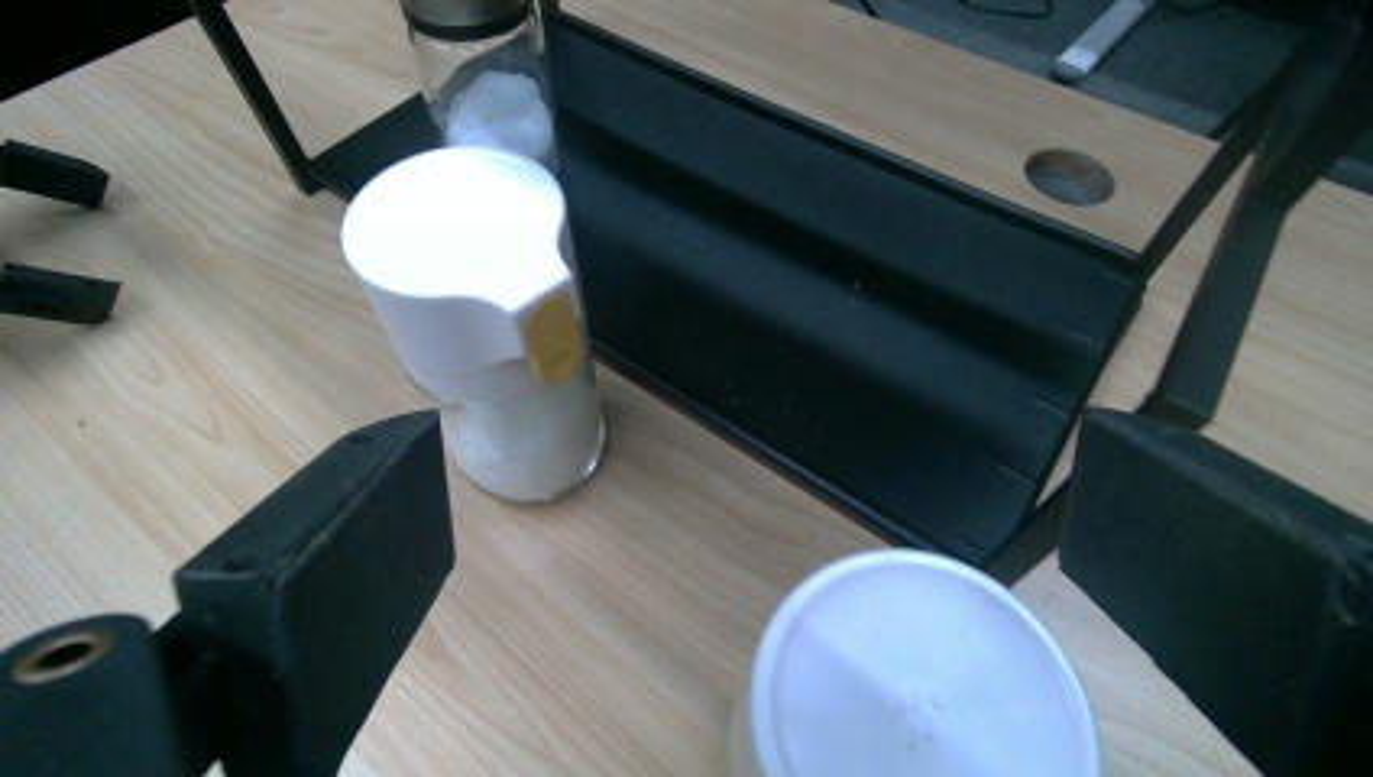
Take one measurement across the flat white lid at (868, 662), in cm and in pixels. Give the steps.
Physical size ≈ 5.6 cm
Endpoints: (756, 662), (1066, 662)
Size in pixels = 1066 - 756 = 310 px
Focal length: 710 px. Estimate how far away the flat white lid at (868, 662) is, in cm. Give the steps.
Depth = focal length * physical size / size in pixels = 710 * 5.6 / 310 = 12.8 cm
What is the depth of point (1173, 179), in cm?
39.8
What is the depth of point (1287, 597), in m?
0.061
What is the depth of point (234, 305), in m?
0.340
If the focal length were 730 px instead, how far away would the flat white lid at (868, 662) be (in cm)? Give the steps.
Depth = focal length * physical size / size in pixels = 730 * 5.6 / 310 = 13.2 cm
